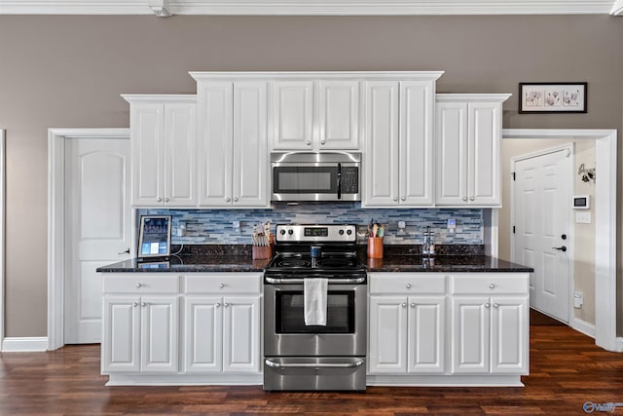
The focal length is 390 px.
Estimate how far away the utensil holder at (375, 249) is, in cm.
350.0
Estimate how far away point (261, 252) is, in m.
3.439
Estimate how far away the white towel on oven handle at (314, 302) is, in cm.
285.0
